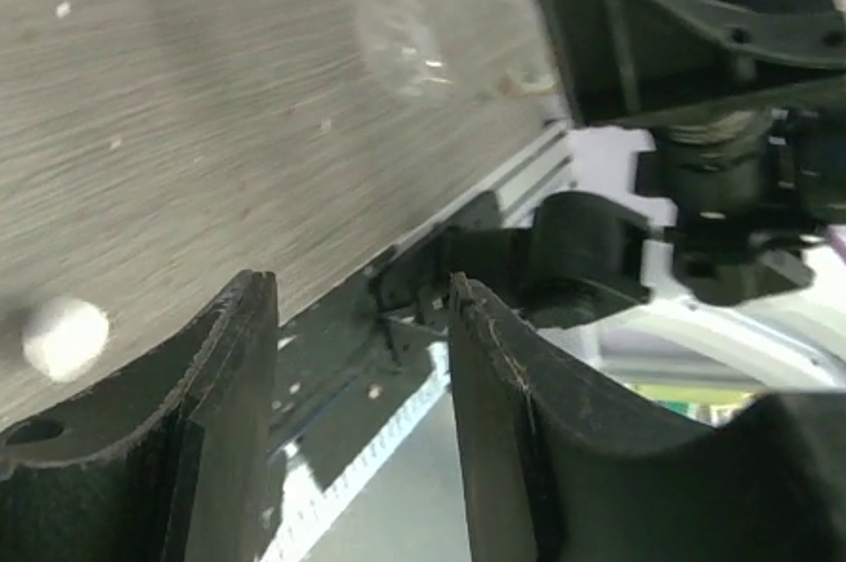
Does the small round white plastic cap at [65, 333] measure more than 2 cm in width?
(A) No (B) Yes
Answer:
(B) Yes
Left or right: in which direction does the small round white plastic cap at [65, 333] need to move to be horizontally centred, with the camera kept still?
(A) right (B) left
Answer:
(A) right
